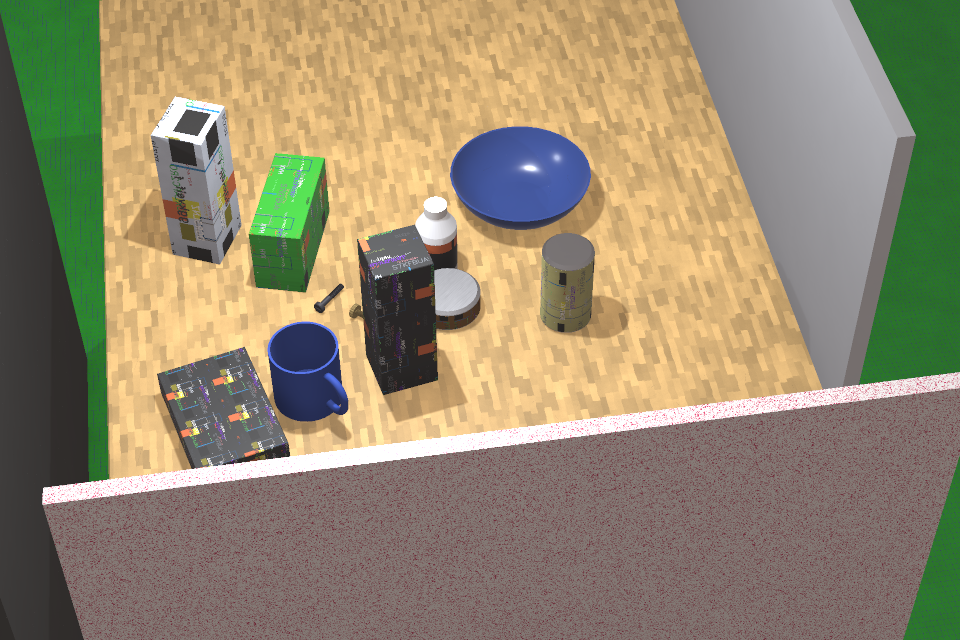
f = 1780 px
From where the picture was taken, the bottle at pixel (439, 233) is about 2.3 metres away.
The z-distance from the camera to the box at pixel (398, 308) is 2.1 metres.
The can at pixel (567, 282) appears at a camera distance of 2.2 metres.
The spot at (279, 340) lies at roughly 2.2 metres from the camera.
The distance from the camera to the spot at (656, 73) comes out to 2.6 metres.
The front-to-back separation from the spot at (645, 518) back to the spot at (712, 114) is 0.7 metres.
